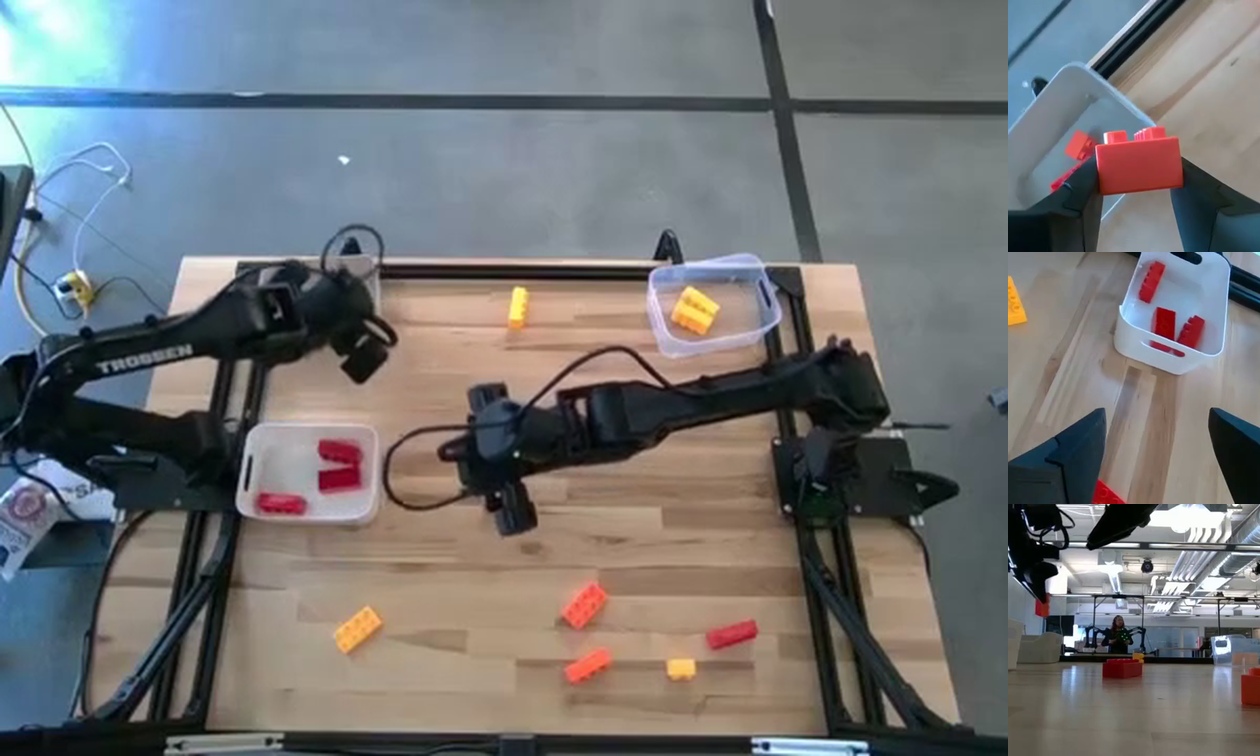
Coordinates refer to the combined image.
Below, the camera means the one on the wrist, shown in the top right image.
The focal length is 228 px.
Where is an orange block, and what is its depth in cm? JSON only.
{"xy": [1140, 165], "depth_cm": 8.6}
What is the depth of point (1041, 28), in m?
1.650
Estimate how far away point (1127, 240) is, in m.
0.255
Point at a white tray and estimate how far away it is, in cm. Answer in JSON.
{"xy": [1016, 161], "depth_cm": 28.9}
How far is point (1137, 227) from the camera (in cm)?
25.4
